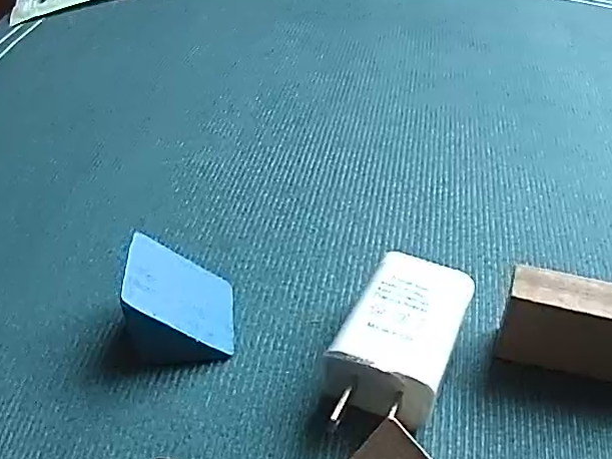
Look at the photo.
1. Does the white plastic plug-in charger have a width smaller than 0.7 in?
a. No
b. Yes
a
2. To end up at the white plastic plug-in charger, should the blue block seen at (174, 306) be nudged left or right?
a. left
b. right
b
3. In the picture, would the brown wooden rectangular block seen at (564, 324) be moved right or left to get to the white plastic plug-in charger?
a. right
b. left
b
